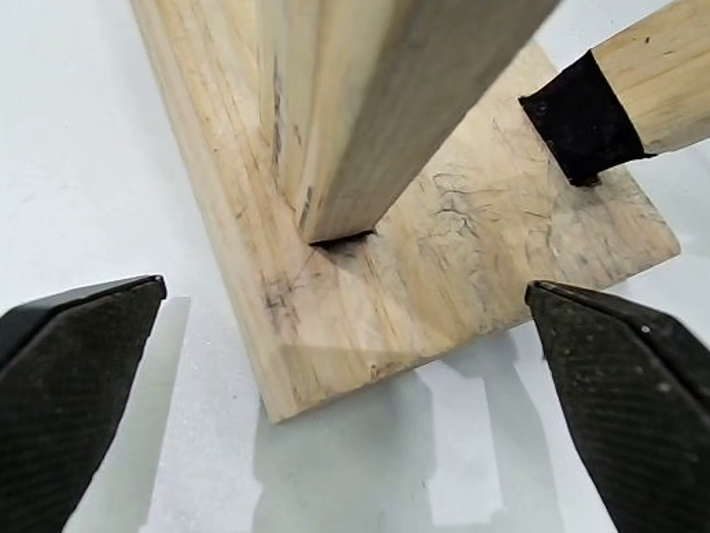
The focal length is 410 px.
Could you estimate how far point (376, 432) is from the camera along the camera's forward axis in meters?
0.117

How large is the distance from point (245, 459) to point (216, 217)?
6.3 cm

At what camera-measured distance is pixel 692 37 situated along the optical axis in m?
0.104

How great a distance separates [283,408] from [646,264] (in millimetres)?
118

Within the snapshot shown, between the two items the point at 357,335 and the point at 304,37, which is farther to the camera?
the point at 357,335

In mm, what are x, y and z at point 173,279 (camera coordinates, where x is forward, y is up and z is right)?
(118, -4, -51)

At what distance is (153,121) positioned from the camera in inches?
5.31

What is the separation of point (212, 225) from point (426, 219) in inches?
2.23

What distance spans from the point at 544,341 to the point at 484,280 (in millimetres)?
27

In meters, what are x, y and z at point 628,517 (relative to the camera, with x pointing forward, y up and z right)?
(0.065, -0.040, 0.043)

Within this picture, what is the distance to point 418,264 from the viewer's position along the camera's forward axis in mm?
106

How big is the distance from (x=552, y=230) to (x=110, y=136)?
0.140m

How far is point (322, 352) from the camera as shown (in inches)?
4.00

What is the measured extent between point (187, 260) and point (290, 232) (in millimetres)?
35

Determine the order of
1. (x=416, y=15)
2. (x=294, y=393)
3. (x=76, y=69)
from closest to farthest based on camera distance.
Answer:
(x=416, y=15)
(x=294, y=393)
(x=76, y=69)

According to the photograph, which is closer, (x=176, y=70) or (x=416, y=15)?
(x=416, y=15)

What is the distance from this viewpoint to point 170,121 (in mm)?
130

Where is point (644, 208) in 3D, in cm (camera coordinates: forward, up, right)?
(13.8, 1.9, 9.6)

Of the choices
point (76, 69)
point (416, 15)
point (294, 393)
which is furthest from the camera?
point (76, 69)

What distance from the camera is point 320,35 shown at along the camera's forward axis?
0.056 meters

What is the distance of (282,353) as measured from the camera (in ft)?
0.328

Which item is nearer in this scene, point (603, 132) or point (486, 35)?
point (486, 35)

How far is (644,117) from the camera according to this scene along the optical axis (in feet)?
0.377
